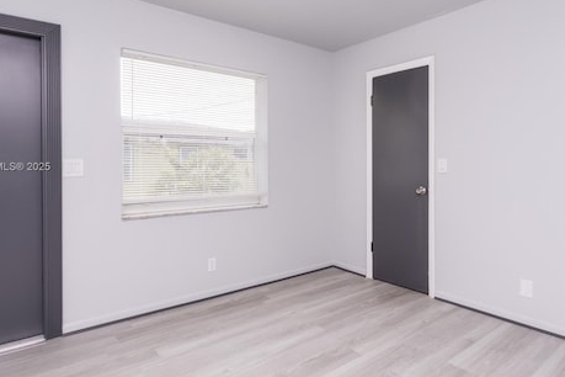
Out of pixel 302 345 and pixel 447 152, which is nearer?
pixel 302 345

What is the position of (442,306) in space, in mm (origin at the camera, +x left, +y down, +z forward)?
(-1390, 1011, 3205)

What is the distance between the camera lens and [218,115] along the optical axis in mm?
3478

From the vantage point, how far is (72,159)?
268cm

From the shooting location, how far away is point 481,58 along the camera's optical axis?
2961 mm

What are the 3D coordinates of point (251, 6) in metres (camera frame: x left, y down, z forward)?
(0.26, -1.54, 3.00)

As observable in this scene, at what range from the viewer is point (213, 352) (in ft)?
8.07

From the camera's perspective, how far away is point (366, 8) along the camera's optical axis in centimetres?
303

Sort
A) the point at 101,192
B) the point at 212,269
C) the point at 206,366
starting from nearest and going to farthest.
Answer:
the point at 206,366 → the point at 101,192 → the point at 212,269

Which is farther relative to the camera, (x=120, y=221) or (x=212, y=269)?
(x=212, y=269)

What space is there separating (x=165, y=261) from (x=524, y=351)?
272cm

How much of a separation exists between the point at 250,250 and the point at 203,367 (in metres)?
1.49

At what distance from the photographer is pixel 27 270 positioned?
262 cm

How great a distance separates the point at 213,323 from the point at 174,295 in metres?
0.52

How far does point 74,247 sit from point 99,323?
621mm

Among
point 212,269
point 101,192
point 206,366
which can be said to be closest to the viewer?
point 206,366

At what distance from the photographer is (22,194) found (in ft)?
8.43

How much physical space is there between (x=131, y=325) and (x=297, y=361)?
135 cm

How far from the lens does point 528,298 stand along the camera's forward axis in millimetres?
2795

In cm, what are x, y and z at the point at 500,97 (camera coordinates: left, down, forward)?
(-175, -73, 287)

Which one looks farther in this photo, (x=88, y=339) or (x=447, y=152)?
(x=447, y=152)

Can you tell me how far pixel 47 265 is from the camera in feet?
8.55

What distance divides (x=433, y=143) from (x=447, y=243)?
0.91 meters
